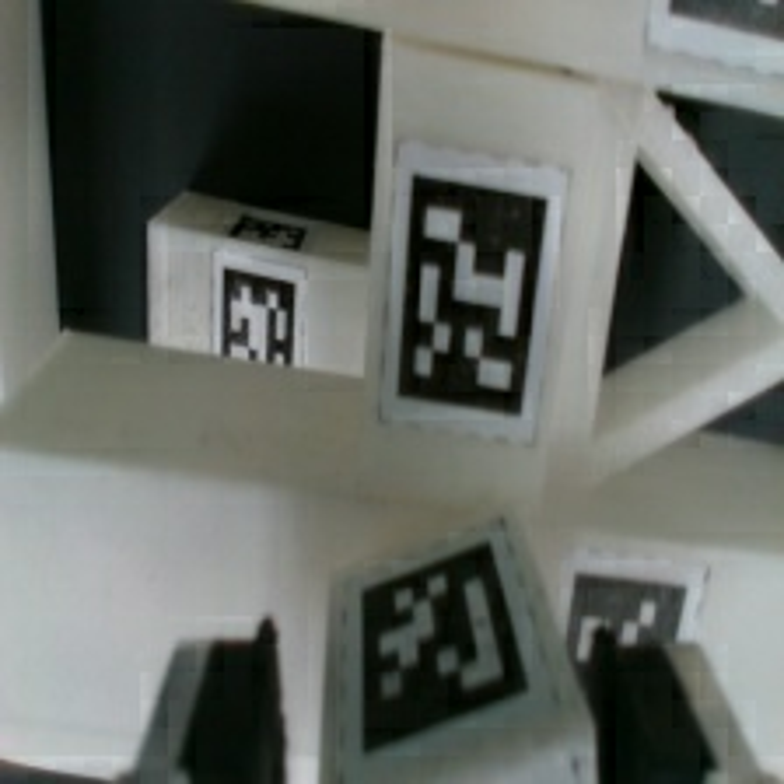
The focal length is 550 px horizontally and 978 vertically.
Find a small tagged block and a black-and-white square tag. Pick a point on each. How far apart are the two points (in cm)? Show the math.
Small tagged block: pixel (446, 666), depth ≈ 7.2 cm
Black-and-white square tag: pixel (474, 239), depth ≈ 8.4 cm
Gap in the image plane ≈ 3.3 cm
Depth gap = 8.4 - 7.2 = 1.2 cm
Distance = √(gap in the image plane² + depth gap²) = √(3.3² + 1.2²) = 3.5 cm
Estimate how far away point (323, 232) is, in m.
0.176
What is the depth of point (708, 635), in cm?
10.0
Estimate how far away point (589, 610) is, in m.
0.098
